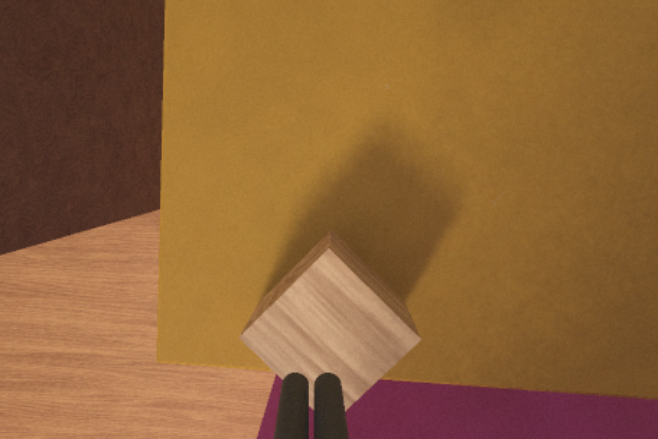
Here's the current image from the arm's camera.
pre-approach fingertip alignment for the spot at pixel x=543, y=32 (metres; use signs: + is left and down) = [-0.097, -0.112]
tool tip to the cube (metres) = 0.078
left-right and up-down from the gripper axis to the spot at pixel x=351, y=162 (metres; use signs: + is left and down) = [-0.017, -0.058]
